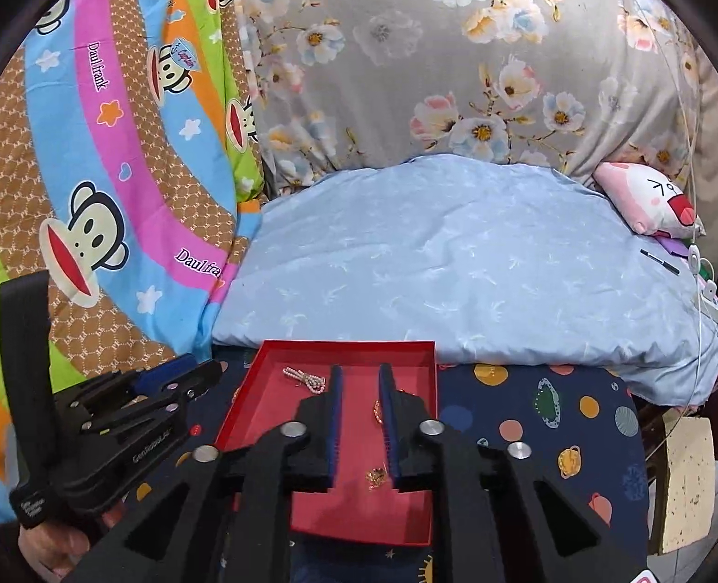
[INFO] the surface at <113, 269> depth (from camera): 14.8 in
[INFO] the surface at <168, 263> depth (from camera): 19.3 in
[INFO] the surface at <284, 332> depth (from camera): 16.4 in
